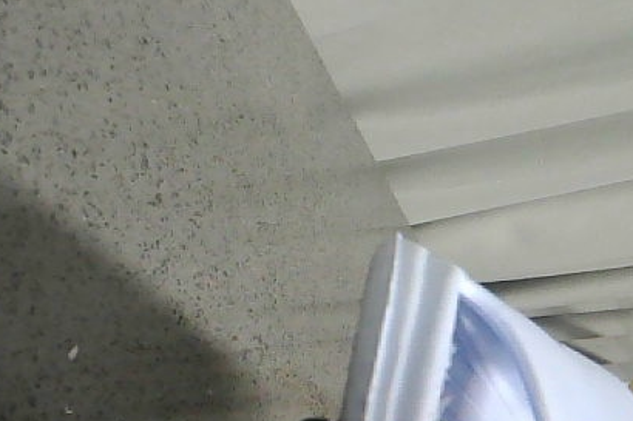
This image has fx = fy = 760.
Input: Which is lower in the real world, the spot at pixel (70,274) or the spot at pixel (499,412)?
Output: the spot at pixel (70,274)
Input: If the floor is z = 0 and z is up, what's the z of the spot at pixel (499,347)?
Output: 14.3 cm
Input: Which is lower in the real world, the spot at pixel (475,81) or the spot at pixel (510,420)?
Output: the spot at pixel (475,81)
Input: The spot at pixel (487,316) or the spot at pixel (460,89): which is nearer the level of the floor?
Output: the spot at pixel (460,89)
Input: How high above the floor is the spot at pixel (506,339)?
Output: 14.6 cm
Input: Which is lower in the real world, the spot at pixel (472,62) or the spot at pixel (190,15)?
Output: the spot at pixel (190,15)
